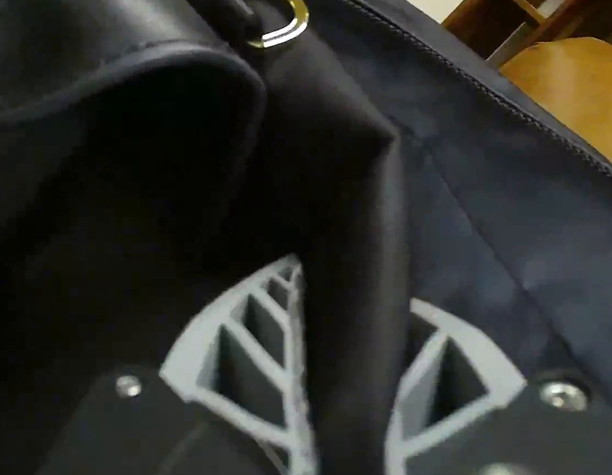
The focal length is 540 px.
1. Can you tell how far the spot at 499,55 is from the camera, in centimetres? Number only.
169.0
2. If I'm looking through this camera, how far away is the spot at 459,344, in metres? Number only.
0.091
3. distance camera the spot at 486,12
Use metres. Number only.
1.599
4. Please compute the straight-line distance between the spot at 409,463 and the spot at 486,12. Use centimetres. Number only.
178.9
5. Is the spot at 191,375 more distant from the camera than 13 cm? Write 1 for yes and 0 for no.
0
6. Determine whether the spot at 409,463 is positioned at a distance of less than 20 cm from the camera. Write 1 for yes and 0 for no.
1
